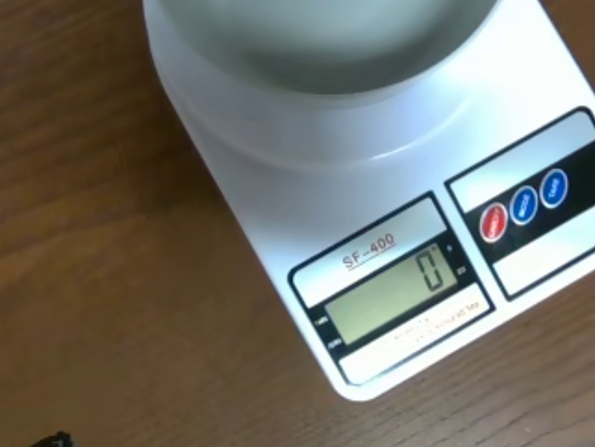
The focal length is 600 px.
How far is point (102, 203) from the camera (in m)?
0.262
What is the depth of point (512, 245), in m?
0.246
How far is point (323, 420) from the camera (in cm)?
25.8
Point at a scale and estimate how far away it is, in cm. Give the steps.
Pixel: (434, 199)
Edge pixels: (229, 206), (551, 26)
Span in the image = sqrt((551 - 229)^2 + (206 - 26)^2) = 369 px
Actual span: about 15.1 cm
Distance = focal length * actual span / span in the image = 600 * 15.1 / 369 = 24.6 cm
